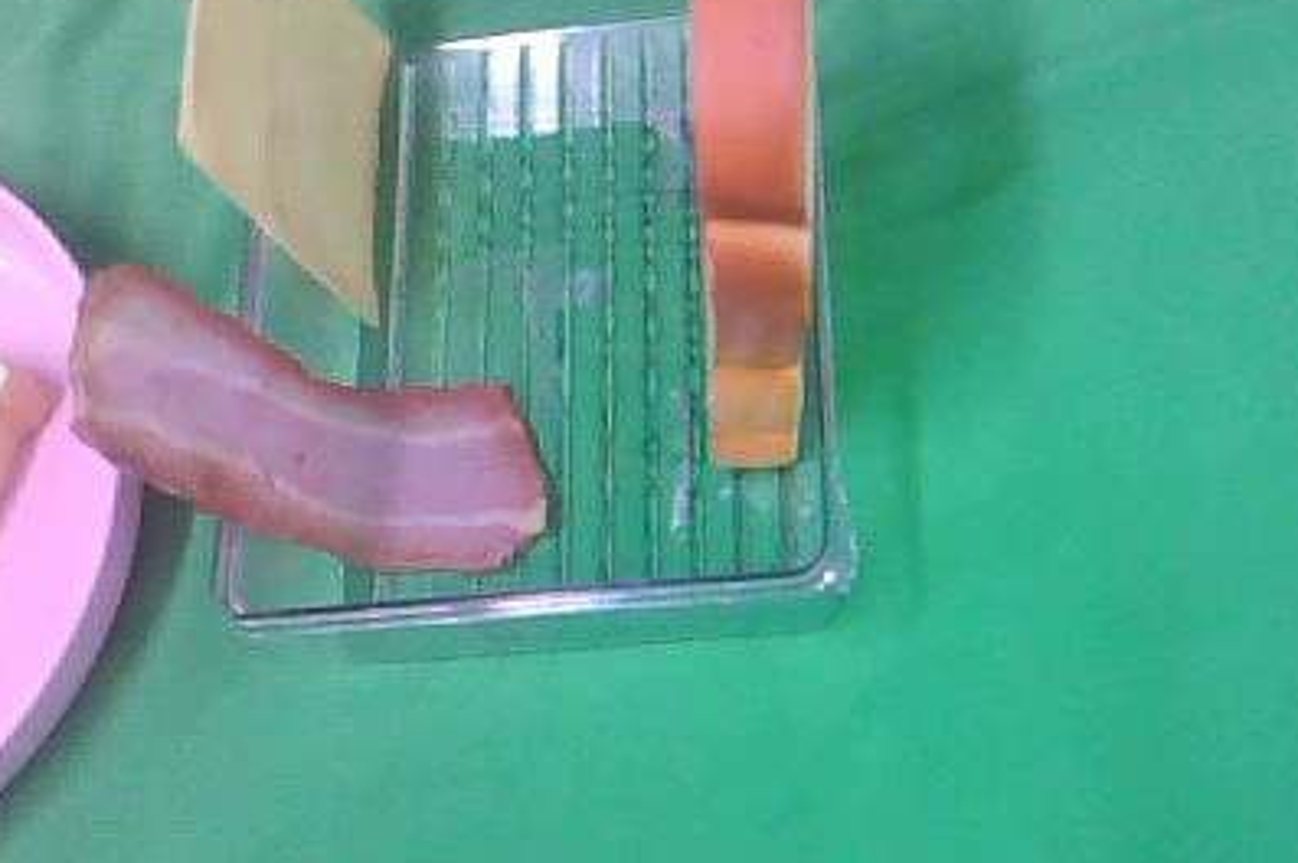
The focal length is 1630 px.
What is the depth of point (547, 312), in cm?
41.2
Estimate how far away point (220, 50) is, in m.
0.362
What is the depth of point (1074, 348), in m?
0.390
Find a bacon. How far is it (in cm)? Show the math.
Location: (400, 482)
Opposite edges: (74, 357), (545, 514)
Apparent size = √((545 − 74)² + (514 − 357)²) = 496 px
True size ≈ 11.1 cm
Distance from the camera = focal length × true size ÷ apparent size = 1630 × 11.1 ÷ 496 = 36.5 cm
